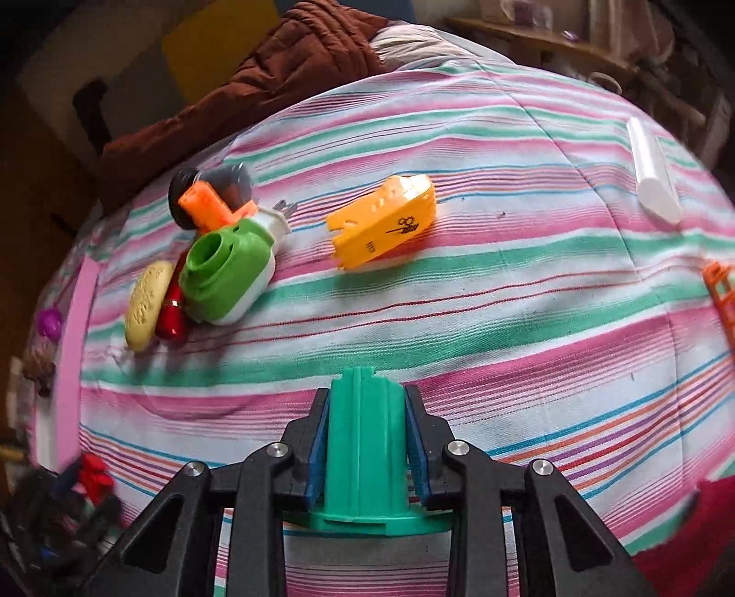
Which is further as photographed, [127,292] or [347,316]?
[127,292]

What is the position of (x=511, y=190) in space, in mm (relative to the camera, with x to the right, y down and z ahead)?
(99, -88, 159)

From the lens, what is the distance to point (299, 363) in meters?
0.140

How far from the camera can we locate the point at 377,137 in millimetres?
211

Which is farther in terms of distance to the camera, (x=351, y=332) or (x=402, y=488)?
(x=351, y=332)

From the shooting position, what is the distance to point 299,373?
0.138m

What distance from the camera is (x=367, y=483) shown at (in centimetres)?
7.9

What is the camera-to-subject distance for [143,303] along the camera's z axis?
160 mm

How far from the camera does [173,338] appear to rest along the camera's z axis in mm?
149

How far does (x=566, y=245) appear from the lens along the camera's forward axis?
5.22 inches

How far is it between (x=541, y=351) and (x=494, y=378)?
2.8 centimetres

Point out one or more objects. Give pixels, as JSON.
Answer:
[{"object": "orange rack", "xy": [724, 294]}, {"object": "white tube", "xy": [653, 177]}]

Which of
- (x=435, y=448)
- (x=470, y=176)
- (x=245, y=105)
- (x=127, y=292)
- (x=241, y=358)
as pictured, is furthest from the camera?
(x=245, y=105)

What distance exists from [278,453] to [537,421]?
104 mm

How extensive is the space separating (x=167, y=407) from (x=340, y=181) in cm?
20.2

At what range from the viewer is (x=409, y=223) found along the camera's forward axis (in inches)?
5.80

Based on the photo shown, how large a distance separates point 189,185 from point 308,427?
20.9cm

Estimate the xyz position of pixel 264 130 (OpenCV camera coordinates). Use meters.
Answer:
(-0.115, -0.217, 0.252)
